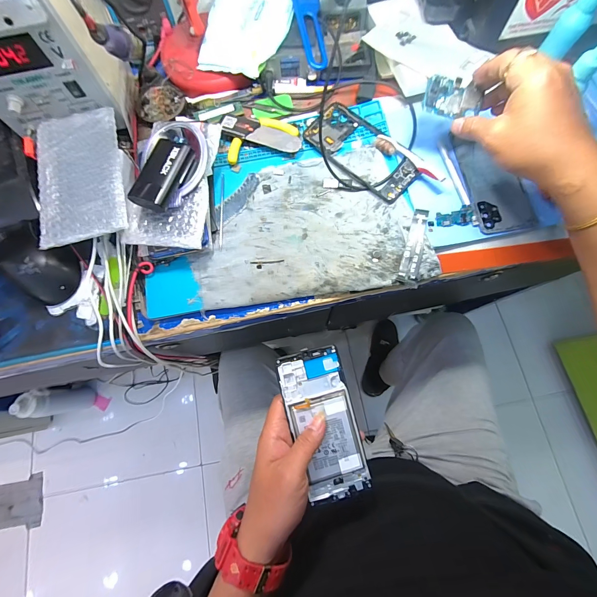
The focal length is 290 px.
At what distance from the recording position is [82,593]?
105.1cm

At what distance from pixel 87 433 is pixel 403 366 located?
1.250 metres

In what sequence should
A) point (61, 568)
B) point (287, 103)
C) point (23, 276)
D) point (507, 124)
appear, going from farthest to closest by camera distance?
point (61, 568)
point (287, 103)
point (23, 276)
point (507, 124)

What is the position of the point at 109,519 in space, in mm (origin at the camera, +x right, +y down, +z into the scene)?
(-729, 853, 1120)

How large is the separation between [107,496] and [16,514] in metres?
0.294

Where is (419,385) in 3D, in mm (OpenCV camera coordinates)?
(228, 165, 550)

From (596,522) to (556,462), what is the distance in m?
0.178

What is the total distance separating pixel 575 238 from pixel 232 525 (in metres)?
0.439

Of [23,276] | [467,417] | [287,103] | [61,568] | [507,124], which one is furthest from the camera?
[61,568]

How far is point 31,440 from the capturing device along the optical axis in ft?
3.575

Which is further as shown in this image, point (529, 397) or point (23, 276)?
point (529, 397)

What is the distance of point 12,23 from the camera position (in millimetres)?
284

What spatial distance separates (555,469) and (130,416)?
5.033ft

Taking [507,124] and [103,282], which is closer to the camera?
[507,124]

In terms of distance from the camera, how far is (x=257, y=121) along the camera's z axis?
403 mm

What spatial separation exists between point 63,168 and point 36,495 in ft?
4.245

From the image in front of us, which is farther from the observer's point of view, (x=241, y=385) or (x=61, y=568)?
(x=61, y=568)

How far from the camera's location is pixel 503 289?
99.5 cm

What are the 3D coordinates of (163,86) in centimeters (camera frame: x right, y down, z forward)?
(-19.8, -31.2, 42.8)

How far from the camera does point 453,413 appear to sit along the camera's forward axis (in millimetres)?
506

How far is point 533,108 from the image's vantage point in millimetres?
262

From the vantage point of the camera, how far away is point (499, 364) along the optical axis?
3.560 feet

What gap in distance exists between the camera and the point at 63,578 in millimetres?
1028
